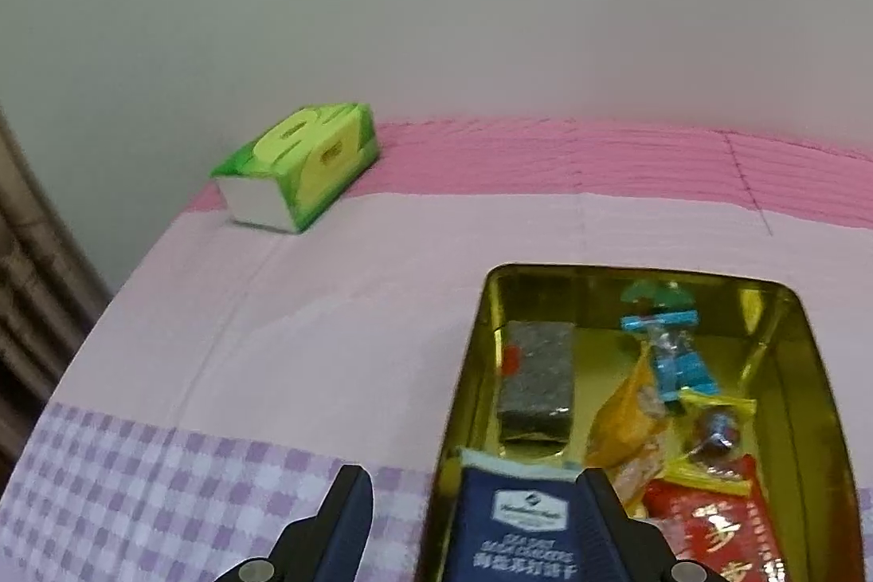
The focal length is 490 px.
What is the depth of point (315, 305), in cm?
33.2
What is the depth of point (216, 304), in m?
0.350
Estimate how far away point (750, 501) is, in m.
0.193
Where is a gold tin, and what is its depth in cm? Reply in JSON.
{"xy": [827, 448], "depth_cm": 18.1}
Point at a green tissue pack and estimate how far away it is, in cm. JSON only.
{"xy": [301, 173], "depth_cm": 37.3}
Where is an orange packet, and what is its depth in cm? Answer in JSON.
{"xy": [632, 440], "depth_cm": 18.9}
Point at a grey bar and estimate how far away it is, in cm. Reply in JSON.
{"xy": [536, 384], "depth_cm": 23.7}
